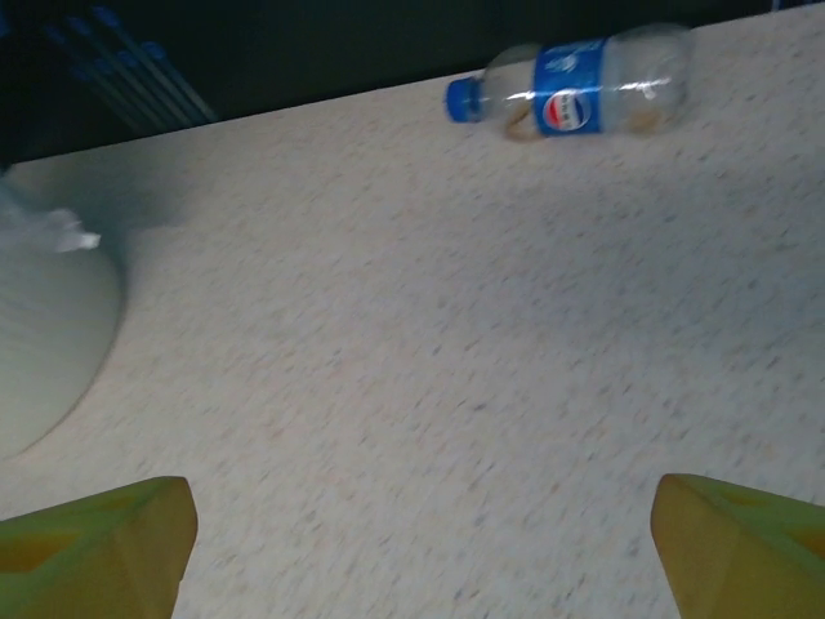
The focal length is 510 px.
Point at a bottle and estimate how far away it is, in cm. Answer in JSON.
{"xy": [623, 83], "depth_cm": 28.6}
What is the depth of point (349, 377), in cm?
33.0
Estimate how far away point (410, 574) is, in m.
0.263
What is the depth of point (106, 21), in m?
0.449
